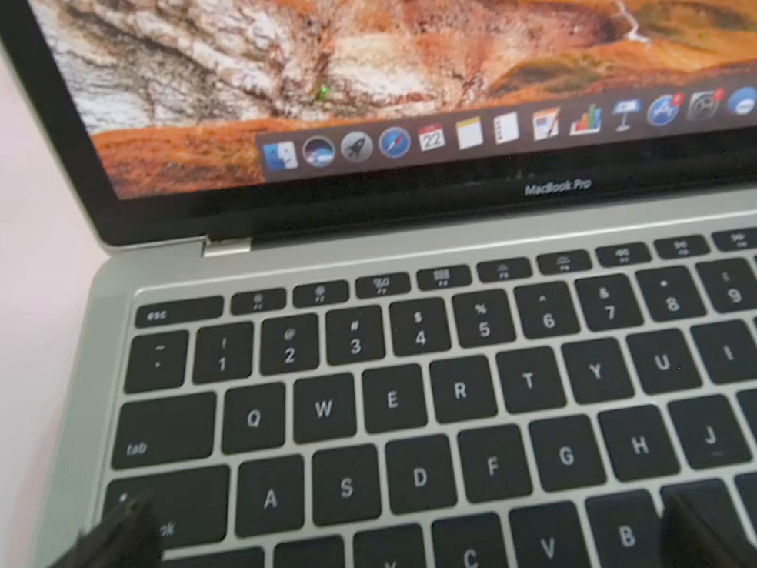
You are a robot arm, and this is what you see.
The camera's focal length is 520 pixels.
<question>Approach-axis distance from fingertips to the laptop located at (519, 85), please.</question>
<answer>9.1 centimetres.</answer>
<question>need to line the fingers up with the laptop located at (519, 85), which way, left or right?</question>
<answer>Right.</answer>
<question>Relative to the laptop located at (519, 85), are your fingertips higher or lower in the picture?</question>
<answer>Lower.</answer>
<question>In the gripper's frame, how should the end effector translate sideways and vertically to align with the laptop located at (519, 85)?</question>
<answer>Right 3.2 centimetres, up 5.5 centimetres.</answer>
